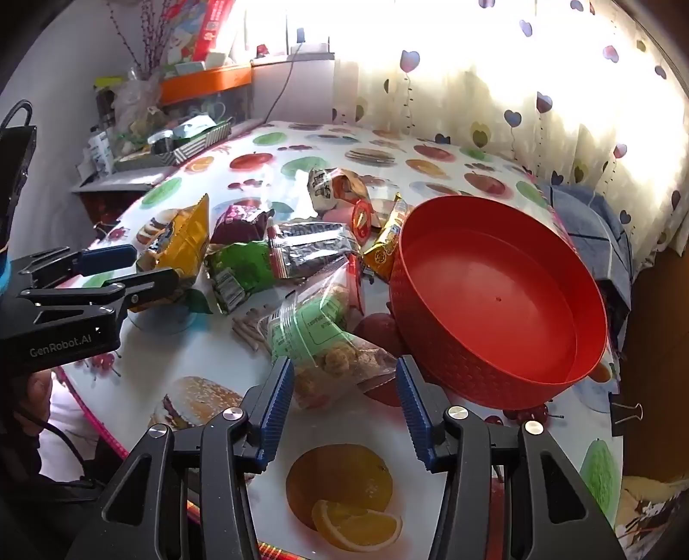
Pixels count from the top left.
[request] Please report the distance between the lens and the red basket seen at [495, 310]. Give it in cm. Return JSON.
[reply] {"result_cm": 21.6}
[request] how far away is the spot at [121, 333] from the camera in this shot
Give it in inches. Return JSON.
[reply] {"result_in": 7.5}
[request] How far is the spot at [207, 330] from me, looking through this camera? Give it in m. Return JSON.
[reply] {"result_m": 0.201}
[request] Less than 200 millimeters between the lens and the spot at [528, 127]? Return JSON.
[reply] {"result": false}
